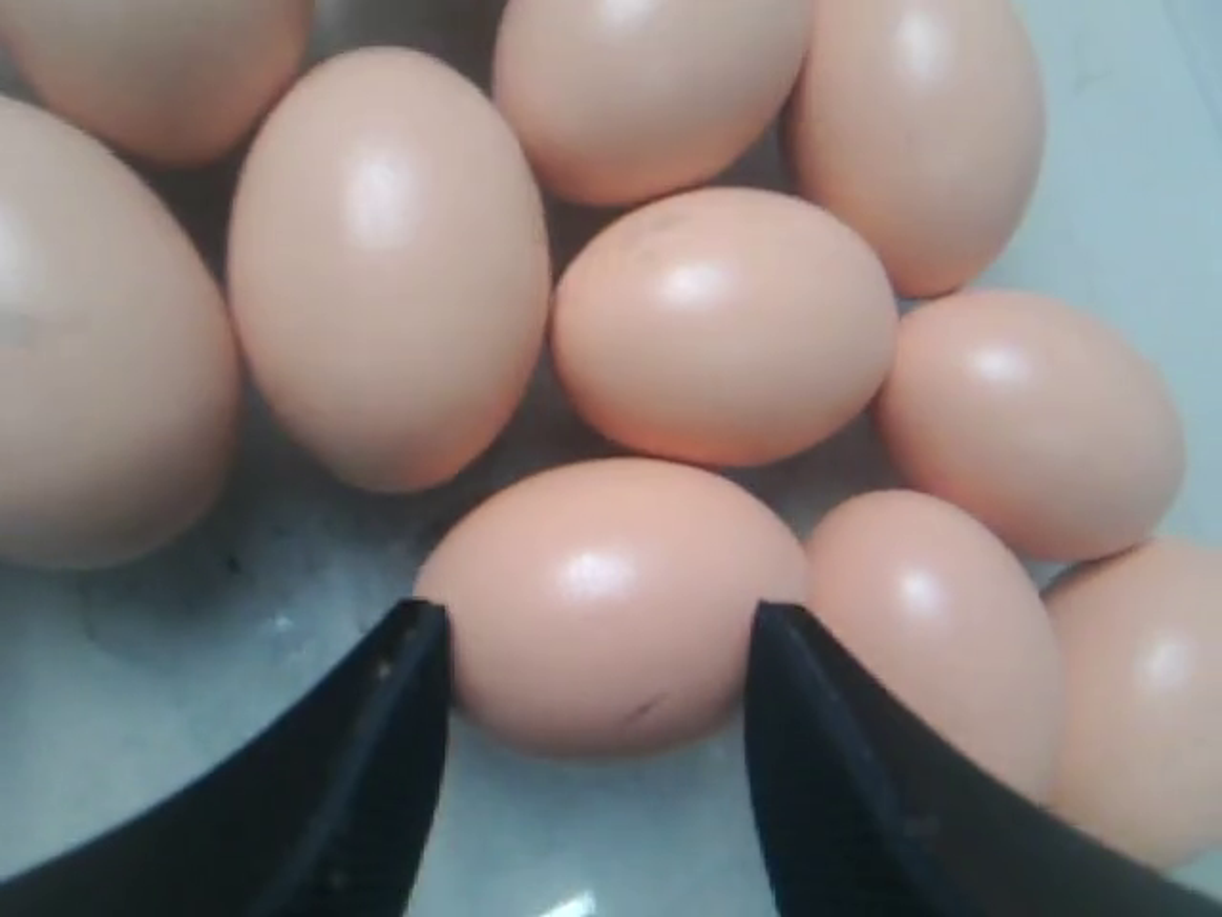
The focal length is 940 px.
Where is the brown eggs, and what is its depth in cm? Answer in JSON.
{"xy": [611, 600], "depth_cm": 11.2}
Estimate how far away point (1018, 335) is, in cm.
14.5
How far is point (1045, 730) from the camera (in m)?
0.134
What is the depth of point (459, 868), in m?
0.151
